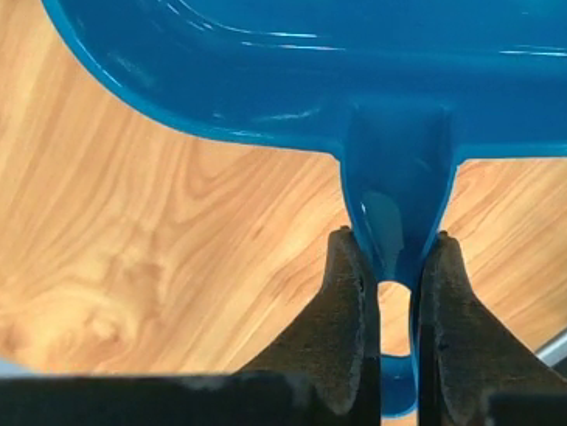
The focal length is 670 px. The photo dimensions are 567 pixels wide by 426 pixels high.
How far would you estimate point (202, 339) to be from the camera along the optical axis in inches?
13.58

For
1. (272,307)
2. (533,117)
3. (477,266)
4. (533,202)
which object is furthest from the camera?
(272,307)

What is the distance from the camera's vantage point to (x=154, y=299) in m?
0.333

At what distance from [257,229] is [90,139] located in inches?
2.87

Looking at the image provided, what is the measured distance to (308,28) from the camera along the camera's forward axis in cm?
12.5

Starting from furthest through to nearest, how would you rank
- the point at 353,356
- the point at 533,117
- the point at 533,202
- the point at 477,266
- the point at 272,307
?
the point at 272,307 > the point at 477,266 > the point at 533,202 > the point at 533,117 > the point at 353,356

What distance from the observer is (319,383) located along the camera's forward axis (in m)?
0.075

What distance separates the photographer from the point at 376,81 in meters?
0.120

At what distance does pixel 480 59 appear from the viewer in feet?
0.388

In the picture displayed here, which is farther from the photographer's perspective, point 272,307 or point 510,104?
point 272,307

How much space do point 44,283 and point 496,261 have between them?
212 mm

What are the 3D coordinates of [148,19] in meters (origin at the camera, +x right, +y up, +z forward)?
(-0.023, 0.034, 0.122)

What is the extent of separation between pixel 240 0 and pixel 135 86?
2.5 cm

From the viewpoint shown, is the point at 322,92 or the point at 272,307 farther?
the point at 272,307

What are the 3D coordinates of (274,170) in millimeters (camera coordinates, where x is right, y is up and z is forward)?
(-3, 17, 262)

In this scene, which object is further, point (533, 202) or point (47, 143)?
point (47, 143)

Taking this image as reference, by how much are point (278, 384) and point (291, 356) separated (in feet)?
0.165

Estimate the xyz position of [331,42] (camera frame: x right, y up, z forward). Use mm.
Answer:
(9, 32, 125)

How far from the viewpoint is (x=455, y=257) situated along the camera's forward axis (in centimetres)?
12.5

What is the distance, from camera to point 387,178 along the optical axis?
11.8 cm

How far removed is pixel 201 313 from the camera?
1.088 ft

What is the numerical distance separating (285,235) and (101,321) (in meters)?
0.121
